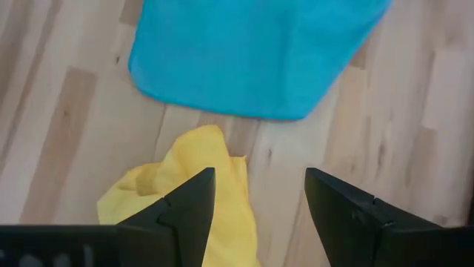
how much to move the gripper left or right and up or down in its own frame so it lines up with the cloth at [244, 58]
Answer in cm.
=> left: 0.2 cm, up: 3.9 cm
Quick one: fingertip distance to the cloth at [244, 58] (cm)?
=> approx. 24.2 cm
